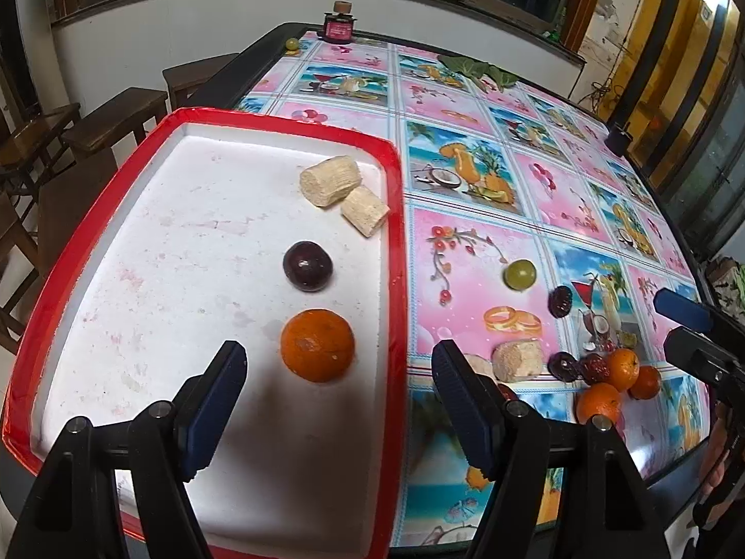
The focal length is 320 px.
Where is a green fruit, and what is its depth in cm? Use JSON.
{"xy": [521, 273], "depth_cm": 20.9}
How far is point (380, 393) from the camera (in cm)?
16.1
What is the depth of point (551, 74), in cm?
108.0
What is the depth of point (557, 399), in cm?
16.9
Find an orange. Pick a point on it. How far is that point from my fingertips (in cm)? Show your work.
Where the fingertips would meet: pixel (337, 344), depth ≈ 13.1 cm
Orange: pixel (315, 341), depth ≈ 14.2 cm
Ahead = object depth − fingertip depth = 14.2 − 13.1 = 1.1 cm
Right of the fingertips ≈ -1.0 cm
Down from the fingertips ≈ 0.2 cm
Straight-line distance = √(ahead² + right² + down²) = √(1.1² + (-1.0)² + 0.2²) = 1.5 cm
